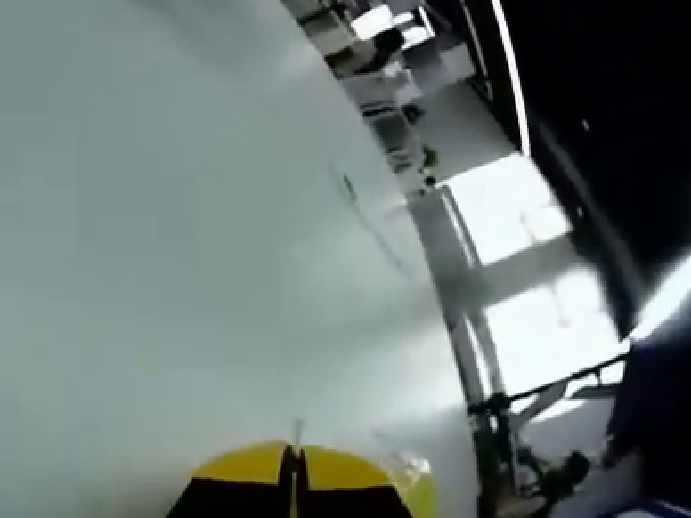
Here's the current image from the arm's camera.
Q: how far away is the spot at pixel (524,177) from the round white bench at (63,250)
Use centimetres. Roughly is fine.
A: approx 590 cm
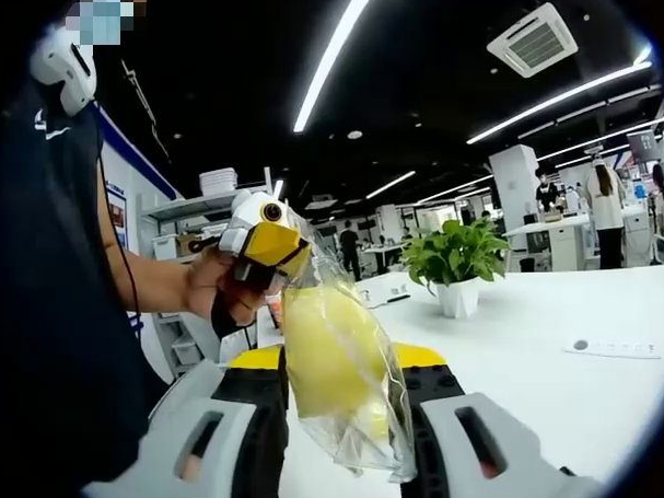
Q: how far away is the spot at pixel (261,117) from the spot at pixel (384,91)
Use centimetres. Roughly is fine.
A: approx 163 cm
